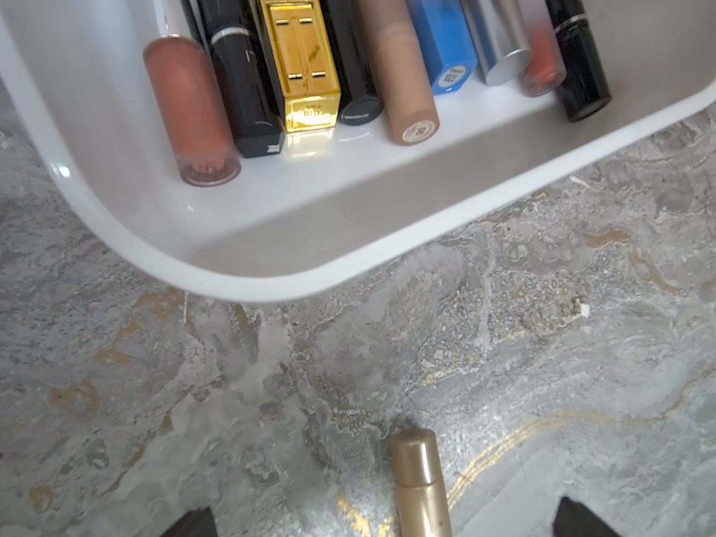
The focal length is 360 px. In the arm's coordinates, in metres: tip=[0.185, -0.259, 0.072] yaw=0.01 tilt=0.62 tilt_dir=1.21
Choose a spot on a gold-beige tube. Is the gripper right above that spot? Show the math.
Gold-beige tube: pixel (423, 511)
Where the gripper would land: (349, 458)
Error right in the image ≈ 0.027 m
Error up in the image ≈ -0.017 m
Image right, in the arm's axes = (cos(yaw), sin(yaw)) = (cos(0.01), sin(0.01)) = (1.000, 0.010)
Image up, in the arm's axes = (-sin(yaw), cos(yaw)) = (-0.010, 1.000)
Move = error right × image right + error up × image up = 0.027 × (1.000, 0.010) + (-0.017) × (-0.010, 1.000) = (0.027, -0.017) m
Target = tip + move = (0.185, -0.259) + (0.027, -0.017) = (0.212, -0.276) m
Length of the move = √(0.027² + (-0.017)²) = 0.032 m
Lined up (within 0.02 m)? 0.032 ≥ 0.02, so no
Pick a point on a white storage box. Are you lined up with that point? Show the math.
White storage box: pixel (320, 212)
Where the gripper would land: (349, 458)
Error right in the image ≈ -0.014 m
Error up in the image ≈ 0.099 m
Image right, in the arm's axes = (cos(yaw), sin(yaw)) = (cos(0.01), sin(0.01)) = (1.000, 0.010)
Image up, in the arm's axes = (-sin(yaw), cos(yaw)) = (-0.010, 1.000)
Move = error right × image right + error up × image up = -0.014 × (1.000, 0.010) + 0.099 × (-0.010, 1.000) = (-0.015, 0.099) m
Target = tip + move = (0.185, -0.259) + (-0.015, 0.099) = (0.170, -0.160) m
Length of the move = √((-0.015)² + 0.099²) = 0.100 m
Lined up (within 0.02 m)? 0.100 ≥ 0.02, so no
